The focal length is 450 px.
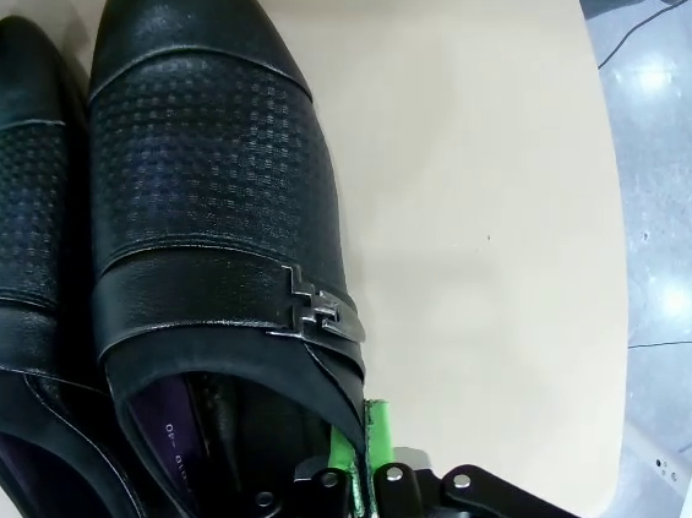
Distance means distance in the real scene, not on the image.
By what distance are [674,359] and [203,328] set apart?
138.4 cm

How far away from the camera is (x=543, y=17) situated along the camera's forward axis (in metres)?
0.157

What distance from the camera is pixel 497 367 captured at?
0.629 feet

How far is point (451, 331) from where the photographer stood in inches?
7.50

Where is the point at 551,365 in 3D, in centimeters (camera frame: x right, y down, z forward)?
(9.5, 4.9, 18.8)

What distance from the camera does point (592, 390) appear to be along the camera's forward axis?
0.620 ft

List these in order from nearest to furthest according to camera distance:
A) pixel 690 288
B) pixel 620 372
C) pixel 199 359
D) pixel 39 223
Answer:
pixel 199 359 → pixel 39 223 → pixel 620 372 → pixel 690 288

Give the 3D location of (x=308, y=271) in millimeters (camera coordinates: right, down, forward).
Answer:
(-10, 3, 116)

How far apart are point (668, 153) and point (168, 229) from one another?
1.224 m

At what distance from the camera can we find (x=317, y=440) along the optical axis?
0.398 ft

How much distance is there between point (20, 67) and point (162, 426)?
0.169m

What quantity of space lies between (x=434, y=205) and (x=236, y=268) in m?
0.099

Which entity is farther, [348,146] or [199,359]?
[348,146]

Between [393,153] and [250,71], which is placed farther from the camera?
[393,153]

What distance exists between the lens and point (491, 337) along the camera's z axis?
0.189 meters

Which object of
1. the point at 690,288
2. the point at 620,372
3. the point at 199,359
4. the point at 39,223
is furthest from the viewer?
the point at 690,288

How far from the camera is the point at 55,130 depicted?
0.151 metres

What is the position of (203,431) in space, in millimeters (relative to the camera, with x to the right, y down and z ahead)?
(-43, 51, 122)

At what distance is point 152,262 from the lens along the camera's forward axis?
106mm

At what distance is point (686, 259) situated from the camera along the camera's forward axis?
0.974 m

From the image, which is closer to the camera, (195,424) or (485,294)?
(195,424)

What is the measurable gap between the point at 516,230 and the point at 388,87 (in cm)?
7.9

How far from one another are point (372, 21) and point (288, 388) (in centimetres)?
14.5
